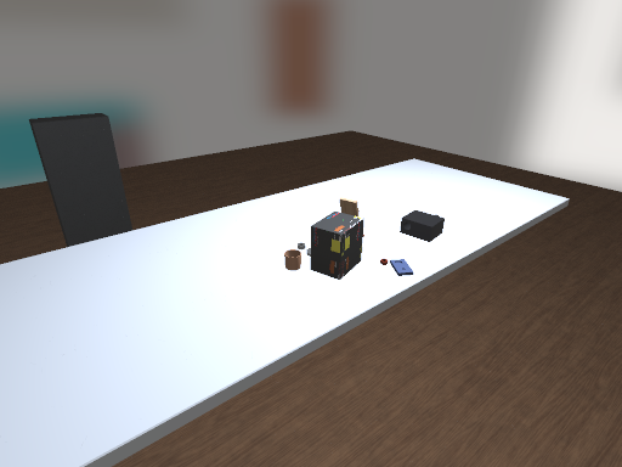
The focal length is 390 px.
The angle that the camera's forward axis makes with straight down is 64°.
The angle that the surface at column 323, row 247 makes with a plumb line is 0°.
